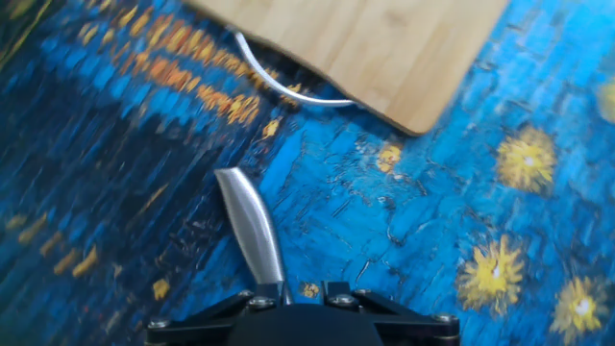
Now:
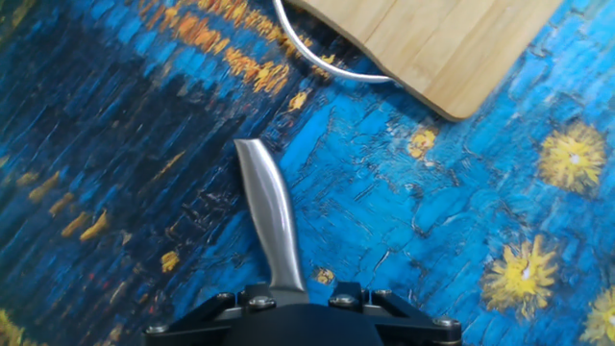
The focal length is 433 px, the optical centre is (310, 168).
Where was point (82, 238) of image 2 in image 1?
[74, 274]
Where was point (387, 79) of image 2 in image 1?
[350, 102]
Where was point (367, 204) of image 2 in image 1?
[344, 219]
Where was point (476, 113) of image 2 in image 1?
[435, 127]
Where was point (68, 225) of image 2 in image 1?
[59, 263]
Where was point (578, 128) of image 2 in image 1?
[528, 132]
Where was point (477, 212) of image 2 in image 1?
[446, 218]
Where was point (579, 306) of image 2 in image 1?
[547, 298]
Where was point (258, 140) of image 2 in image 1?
[236, 168]
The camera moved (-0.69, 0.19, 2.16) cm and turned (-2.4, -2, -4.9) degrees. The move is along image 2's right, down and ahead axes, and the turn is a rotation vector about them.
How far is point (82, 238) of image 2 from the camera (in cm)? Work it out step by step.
In image 1: (74, 274)
Lens distortion: small
Corrected for the turn = (74, 274) rotated by (2.4, 2, 4.9) degrees = (88, 234)
Shift in x = 88 − 82 = 6 px, too small to triangulate
Depth ≈ 34.0 cm
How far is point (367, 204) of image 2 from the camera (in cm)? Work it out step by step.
In image 1: (344, 219)
Lens distortion: small
Corrected for the turn = (344, 219) rotated by (2.4, 2, 4.9) degrees = (355, 204)
Shift in x = 355 − 367 = -12 px
Pixels from centre = 355 − 310 = 45 px
Depth = (focal length × move right − pixels from centre × move ahead) / shift = (433 × (-0.69) − 45 × 2.16) / (-12) = (-298.77 − 97.2) / (-12) = -395.97 / (-12) = 33.0 cm
